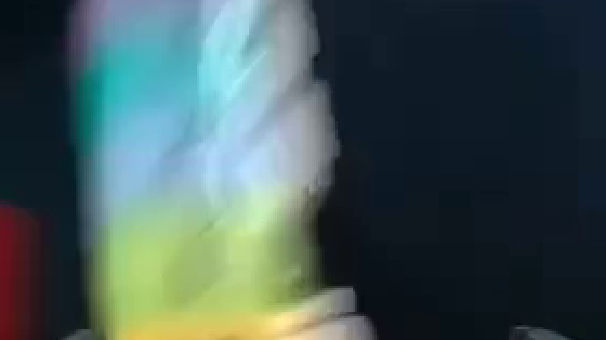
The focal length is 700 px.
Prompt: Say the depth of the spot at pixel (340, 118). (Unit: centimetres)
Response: 30.4 cm

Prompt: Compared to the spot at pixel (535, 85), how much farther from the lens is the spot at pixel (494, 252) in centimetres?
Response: 3.8 cm

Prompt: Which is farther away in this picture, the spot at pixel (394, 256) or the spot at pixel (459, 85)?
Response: the spot at pixel (394, 256)

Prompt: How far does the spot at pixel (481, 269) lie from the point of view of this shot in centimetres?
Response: 27.5 cm

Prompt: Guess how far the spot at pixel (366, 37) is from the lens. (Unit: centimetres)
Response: 27.3 cm

